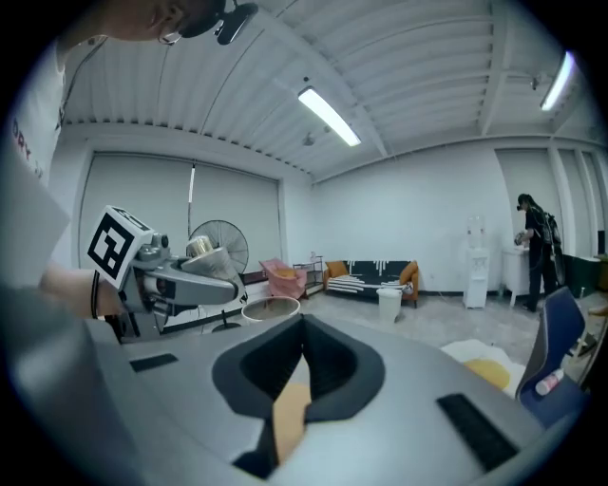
**Distance of point (254, 314) from the lens, in m?**
Along the camera's viewing axis, point (254, 314) is 1.28 m out.

**What's the z-distance of point (398, 297) from the camera, in m?**
The range from the camera to point (398, 297) is 1.55 m.

**Is point (417, 209) in excess of 1 m from the lens?**
Yes.

